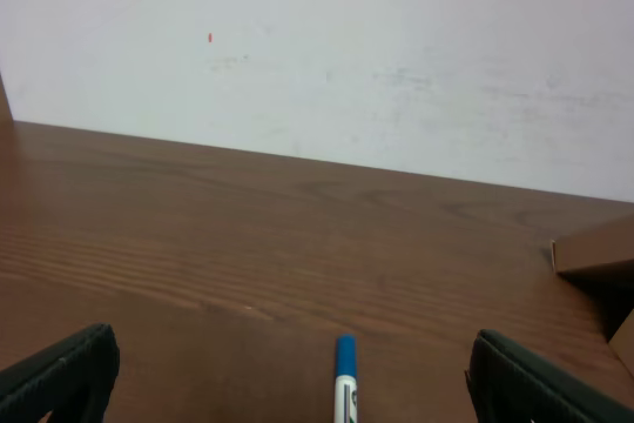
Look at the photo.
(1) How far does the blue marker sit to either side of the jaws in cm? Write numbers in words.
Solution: Four centimetres right.
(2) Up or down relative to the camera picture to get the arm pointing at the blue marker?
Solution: Down.
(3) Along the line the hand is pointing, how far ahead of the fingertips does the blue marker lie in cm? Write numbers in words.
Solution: Ten centimetres.
